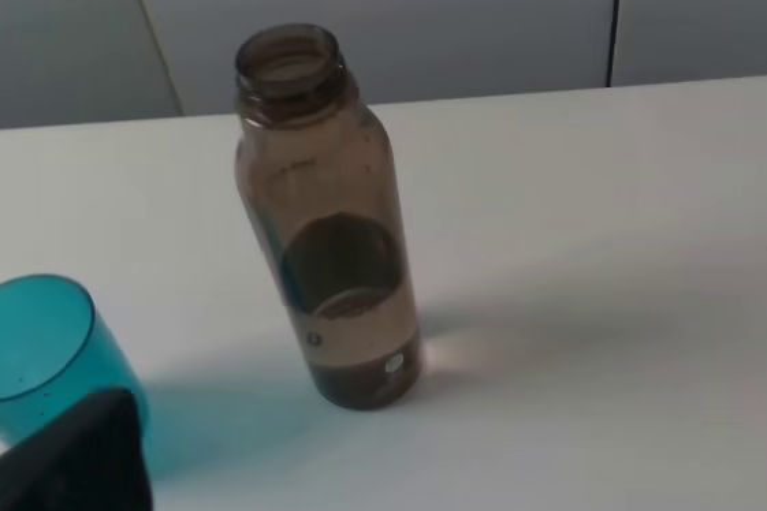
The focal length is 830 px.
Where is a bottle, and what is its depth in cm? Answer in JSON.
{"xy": [315, 168], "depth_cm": 31.7}
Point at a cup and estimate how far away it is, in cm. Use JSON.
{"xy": [56, 323], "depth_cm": 41.4}
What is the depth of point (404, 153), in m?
0.586
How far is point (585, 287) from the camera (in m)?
0.495
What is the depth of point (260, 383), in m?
0.460
